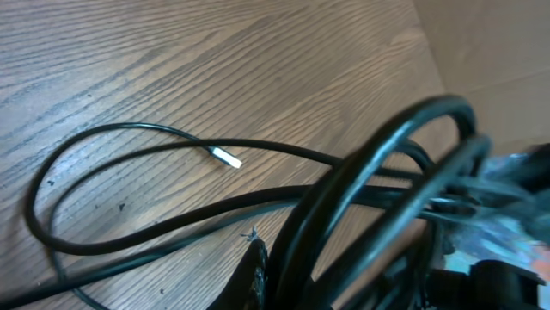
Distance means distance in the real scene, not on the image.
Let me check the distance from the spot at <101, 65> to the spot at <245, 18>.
Straight line: 183 millimetres.

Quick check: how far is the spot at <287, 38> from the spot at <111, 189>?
Approximately 294 millimetres.

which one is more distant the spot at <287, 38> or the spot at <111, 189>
Farther: the spot at <287, 38>

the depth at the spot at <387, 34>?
Maybe 613 millimetres.

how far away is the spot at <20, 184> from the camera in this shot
188 millimetres, roughly.

